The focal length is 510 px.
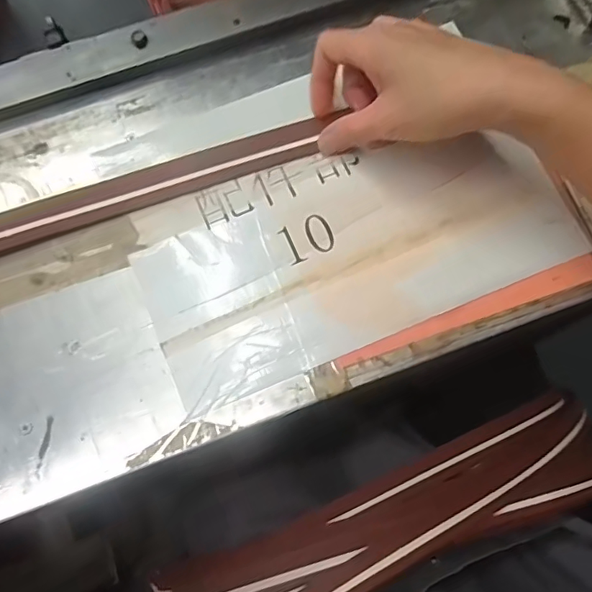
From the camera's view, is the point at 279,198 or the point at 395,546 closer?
the point at 279,198

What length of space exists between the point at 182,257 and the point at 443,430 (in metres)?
0.344

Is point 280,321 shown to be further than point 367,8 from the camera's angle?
No

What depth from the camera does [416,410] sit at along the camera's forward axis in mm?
544

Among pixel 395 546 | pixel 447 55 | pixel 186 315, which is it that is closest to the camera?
pixel 447 55

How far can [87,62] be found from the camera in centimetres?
39.6

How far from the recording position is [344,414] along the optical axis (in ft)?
1.792

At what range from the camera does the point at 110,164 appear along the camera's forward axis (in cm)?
38.1

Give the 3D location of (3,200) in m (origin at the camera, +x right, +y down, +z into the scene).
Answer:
(-0.209, -0.067, 0.371)

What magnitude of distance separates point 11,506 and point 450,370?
41.4 cm

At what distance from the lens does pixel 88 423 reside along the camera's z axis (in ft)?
1.035

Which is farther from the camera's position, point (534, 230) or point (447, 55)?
point (534, 230)

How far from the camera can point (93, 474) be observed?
301mm

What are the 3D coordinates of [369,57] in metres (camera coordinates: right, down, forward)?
(0.045, -0.144, 0.327)

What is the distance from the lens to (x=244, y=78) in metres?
0.405

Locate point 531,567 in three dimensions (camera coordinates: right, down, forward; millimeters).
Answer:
(189, 218, 386)

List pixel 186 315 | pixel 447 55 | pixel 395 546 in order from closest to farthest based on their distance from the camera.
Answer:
pixel 447 55
pixel 186 315
pixel 395 546

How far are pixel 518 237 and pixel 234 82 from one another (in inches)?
9.40

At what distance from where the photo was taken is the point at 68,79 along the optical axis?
1.285 ft

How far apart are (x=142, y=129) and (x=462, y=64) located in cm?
22.8

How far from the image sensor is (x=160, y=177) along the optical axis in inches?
14.90

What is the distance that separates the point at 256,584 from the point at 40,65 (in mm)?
450

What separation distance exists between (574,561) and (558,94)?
1.151 feet
